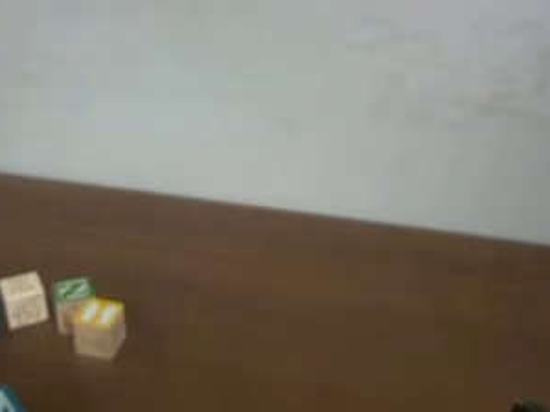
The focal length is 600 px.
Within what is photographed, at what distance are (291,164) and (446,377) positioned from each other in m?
0.28

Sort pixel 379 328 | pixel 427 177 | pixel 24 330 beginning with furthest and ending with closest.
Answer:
pixel 427 177, pixel 379 328, pixel 24 330

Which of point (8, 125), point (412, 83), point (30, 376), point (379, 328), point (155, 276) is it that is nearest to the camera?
point (30, 376)

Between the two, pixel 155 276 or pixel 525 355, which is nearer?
pixel 525 355

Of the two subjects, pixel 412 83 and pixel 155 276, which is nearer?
pixel 155 276

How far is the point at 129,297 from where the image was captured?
50.5 cm

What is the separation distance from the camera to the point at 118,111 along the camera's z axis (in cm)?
64.6

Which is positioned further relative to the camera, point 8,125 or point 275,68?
point 8,125

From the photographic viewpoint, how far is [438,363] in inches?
18.33

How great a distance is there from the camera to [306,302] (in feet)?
1.71

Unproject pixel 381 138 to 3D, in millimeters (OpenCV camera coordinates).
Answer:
(105, -68, 617)

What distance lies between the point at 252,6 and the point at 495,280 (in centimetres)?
34.4

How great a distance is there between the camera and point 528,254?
62.1cm

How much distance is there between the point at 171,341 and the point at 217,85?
0.915 feet

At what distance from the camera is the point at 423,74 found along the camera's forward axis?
0.58 metres

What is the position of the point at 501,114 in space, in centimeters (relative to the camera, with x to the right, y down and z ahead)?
(21.0, -8.6, 58.9)

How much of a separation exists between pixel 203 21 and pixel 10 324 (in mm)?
339

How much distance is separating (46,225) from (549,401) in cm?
47.4

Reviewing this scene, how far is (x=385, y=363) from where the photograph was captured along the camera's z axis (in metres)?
0.46

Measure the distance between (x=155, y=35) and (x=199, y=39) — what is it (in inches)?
1.84

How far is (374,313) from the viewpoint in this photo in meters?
0.51

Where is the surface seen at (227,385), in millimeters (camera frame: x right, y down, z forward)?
(-35, 128, 424)

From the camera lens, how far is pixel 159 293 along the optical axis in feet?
1.69
